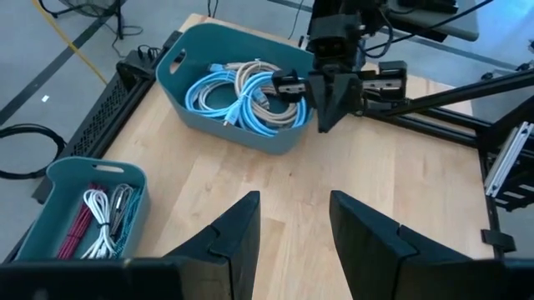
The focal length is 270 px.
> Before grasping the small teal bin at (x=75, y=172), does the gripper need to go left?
yes
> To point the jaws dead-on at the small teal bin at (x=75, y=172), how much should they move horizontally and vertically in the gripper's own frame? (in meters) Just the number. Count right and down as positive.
(-0.308, 0.112)
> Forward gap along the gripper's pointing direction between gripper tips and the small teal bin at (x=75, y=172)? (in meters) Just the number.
0.277
